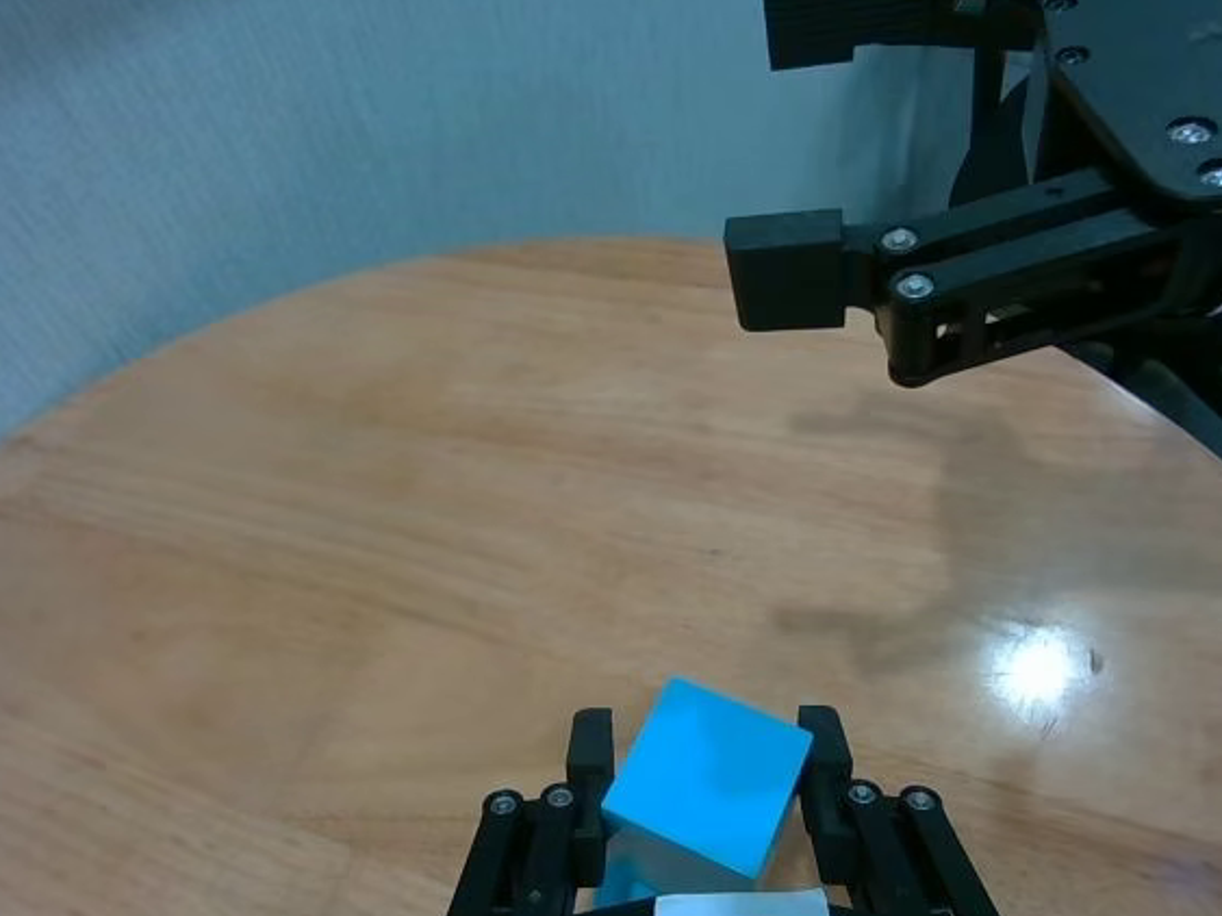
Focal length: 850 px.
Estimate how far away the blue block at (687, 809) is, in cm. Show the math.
Actual size ~ 2.8 cm
Edges: (614, 780), (773, 844)
Size in the image = sqrt((773 - 614)**2 + (844 - 780)**2) = 171 px
Depth = focal length * actual size / size in the image = 850 * 2.8 / 171 = 13.9 cm
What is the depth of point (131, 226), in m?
0.40
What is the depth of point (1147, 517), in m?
0.29
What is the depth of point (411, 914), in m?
0.24
